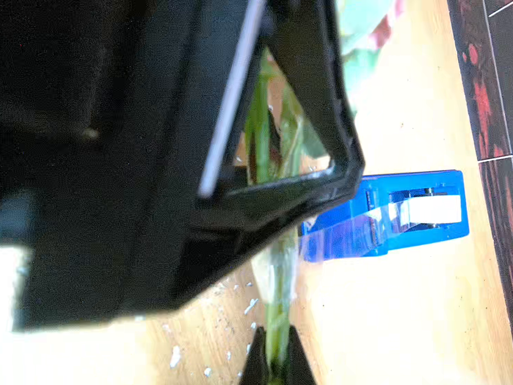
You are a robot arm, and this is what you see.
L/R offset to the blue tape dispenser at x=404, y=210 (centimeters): right 10
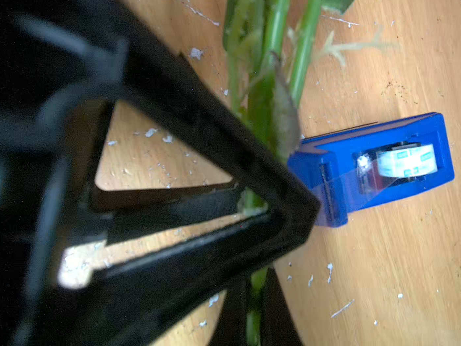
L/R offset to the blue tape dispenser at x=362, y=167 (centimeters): right 8
